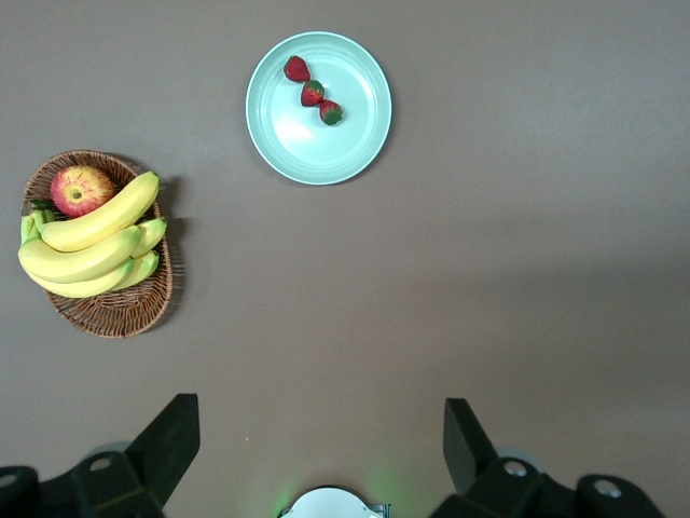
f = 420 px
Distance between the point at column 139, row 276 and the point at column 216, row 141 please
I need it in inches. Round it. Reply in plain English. The distance from the point at column 139, row 276 to the point at column 216, row 141 is 9 in.
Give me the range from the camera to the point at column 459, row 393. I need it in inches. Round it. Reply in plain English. The z-distance from the camera to the point at column 459, row 393 is 27 in.
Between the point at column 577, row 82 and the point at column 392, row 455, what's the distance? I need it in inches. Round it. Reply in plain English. The distance of the point at column 577, row 82 from the point at column 392, row 455 is about 25 in.
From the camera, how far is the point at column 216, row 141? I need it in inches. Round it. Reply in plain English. Seen from the camera, the point at column 216, row 141 lies at a depth of 24 in.
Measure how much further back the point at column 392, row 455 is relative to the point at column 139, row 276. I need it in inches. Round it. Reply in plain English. Taking the point at column 139, row 276 as the reference, the point at column 392, row 455 is farther away by 4 in.
